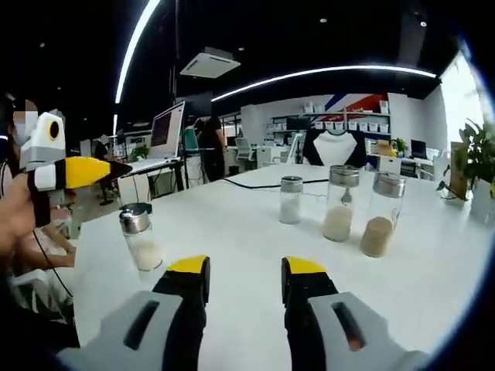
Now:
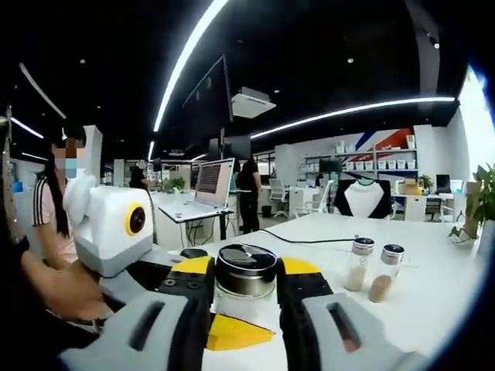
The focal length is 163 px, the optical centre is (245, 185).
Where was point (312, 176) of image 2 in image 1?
[280, 136]
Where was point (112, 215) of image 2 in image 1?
moved
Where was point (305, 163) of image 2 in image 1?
[272, 123]
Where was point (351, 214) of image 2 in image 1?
[322, 164]
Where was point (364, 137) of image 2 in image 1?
[334, 98]
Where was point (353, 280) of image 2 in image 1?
[336, 225]
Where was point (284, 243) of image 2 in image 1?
[243, 189]
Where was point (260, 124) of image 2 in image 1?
[224, 84]
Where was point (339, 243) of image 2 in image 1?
[310, 184]
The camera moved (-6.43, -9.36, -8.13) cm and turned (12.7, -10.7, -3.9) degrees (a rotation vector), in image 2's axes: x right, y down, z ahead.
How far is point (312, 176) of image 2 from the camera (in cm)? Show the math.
Match in image 1: (280, 136)
Lens distortion: too large to triangulate
Depth by eye ≈ 533.8 cm
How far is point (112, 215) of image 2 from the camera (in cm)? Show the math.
Match in image 1: it moved, so can't triangulate
Depth by eye ≈ 8.3 cm
